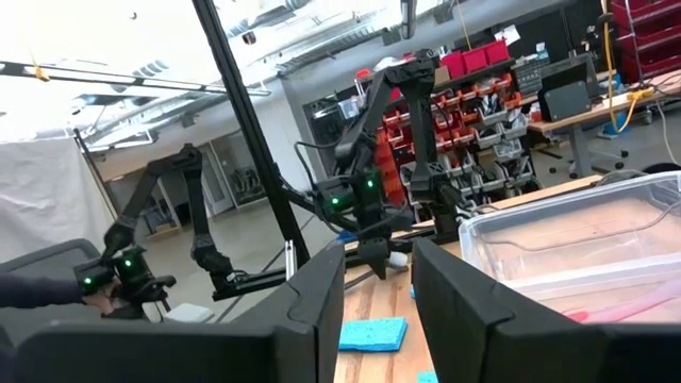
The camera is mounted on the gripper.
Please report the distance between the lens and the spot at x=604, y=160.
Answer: Around 3.167 meters.
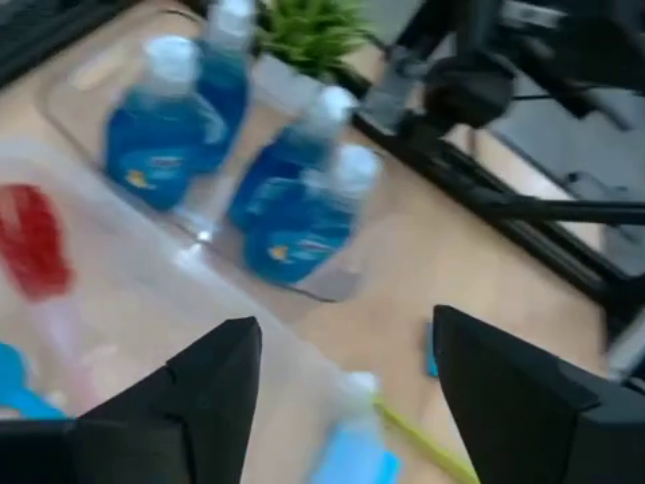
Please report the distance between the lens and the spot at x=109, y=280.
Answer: Around 0.340 meters.
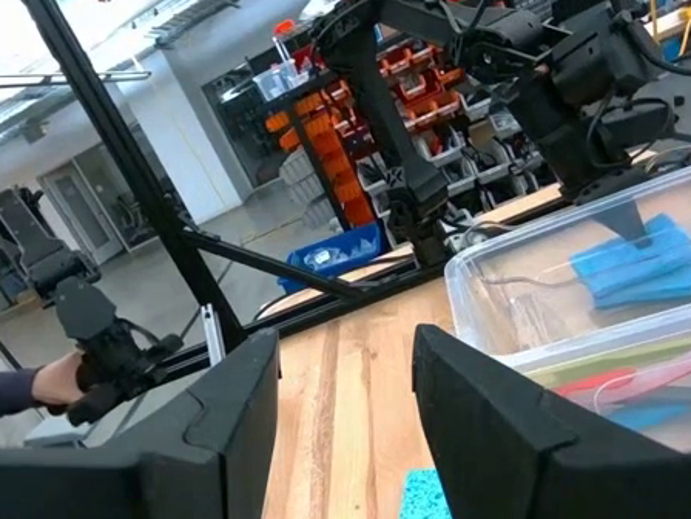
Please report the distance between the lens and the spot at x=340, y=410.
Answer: Around 0.589 meters.
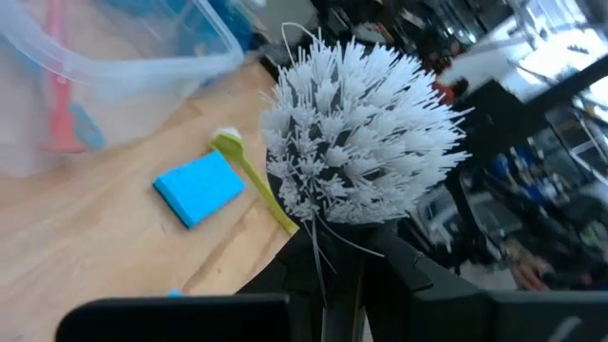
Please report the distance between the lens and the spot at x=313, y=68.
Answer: Around 0.075 meters.
